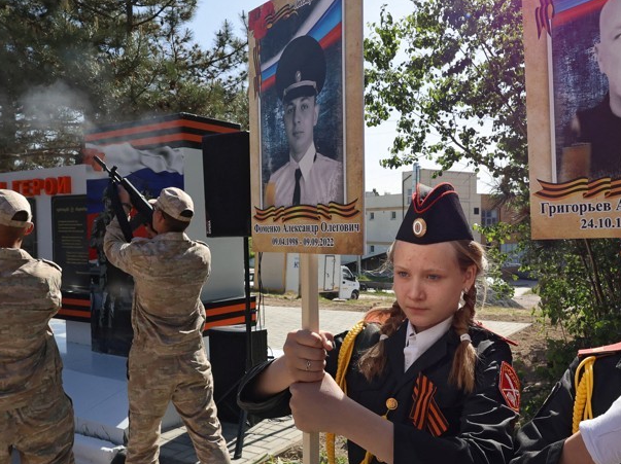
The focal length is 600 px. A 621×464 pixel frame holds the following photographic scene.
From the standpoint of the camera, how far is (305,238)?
2.12 meters

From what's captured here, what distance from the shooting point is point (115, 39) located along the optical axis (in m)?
11.8

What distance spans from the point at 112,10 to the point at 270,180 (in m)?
11.8

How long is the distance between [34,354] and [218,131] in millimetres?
5349

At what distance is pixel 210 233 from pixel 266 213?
10.8 feet

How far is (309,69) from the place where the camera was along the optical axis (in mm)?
2126

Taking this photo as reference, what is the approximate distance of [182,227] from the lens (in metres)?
4.43

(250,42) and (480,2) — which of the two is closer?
(250,42)

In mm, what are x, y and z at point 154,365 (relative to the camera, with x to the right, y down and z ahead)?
(-1041, 919, 4216)

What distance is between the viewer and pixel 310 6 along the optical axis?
6.98ft

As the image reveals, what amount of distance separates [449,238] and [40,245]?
9.62m

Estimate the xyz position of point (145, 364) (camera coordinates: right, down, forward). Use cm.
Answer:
(-111, 91, 423)

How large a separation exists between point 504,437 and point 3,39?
37.8 ft

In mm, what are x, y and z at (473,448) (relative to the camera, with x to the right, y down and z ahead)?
(429, 573, 1509)

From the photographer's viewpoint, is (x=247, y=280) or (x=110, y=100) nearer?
(x=247, y=280)

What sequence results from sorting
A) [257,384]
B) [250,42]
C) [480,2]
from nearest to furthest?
1. [257,384]
2. [250,42]
3. [480,2]

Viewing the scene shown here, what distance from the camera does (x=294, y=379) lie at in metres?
1.74

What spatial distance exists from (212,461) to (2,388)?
1366mm

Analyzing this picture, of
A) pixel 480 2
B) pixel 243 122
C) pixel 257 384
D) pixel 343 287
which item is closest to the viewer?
pixel 257 384

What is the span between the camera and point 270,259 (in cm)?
2125

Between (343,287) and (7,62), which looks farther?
(343,287)

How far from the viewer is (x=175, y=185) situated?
8.00 meters

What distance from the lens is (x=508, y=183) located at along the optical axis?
6.01m
